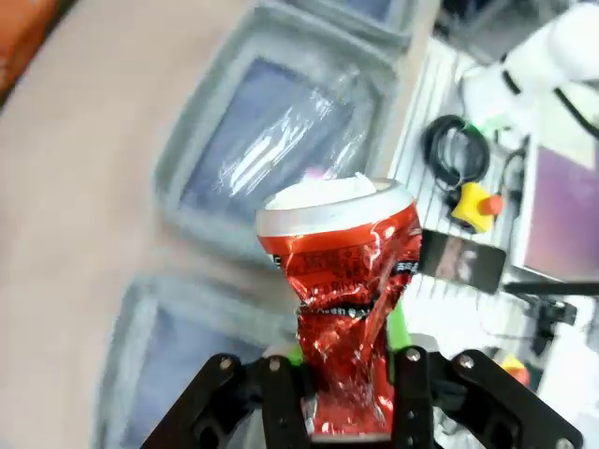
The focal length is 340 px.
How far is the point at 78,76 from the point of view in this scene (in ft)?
1.288

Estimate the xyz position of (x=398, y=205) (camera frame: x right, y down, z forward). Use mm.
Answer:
(31, -8, 103)

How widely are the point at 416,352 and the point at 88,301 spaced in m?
0.410

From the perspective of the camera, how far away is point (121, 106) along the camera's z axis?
1.324ft

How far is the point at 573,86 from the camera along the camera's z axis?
68.7 centimetres

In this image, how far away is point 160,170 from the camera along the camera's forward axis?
30.6cm

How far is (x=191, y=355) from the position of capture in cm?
38.3

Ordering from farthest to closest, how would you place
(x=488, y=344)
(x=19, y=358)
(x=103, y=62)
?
(x=488, y=344)
(x=103, y=62)
(x=19, y=358)

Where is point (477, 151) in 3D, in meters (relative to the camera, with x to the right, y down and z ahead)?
(0.383, -0.169, 0.649)

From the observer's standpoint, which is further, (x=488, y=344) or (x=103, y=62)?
(x=488, y=344)

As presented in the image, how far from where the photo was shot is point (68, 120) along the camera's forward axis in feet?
1.261

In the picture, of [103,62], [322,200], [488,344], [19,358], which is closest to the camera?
[322,200]

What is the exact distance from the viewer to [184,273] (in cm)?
39.7

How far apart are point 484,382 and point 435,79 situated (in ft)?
2.494

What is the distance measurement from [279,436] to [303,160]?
38.5 cm

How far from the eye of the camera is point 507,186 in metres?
0.673

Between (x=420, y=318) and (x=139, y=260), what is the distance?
49.2 centimetres

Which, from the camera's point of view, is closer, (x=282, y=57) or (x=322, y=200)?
(x=322, y=200)

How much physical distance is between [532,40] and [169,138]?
642 mm

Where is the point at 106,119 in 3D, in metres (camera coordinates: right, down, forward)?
(-0.266, -0.152, 0.397)

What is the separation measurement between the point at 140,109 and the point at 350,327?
0.431m

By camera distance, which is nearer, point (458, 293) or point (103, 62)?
point (103, 62)

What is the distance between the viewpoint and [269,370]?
0.322 feet
